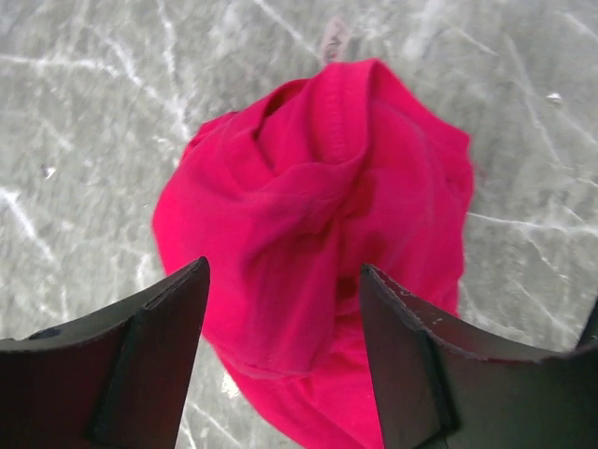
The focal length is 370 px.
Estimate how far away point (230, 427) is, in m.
0.276
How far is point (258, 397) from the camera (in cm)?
25.0
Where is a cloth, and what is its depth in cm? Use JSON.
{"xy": [333, 177], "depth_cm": 17.7}
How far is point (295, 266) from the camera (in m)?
0.177
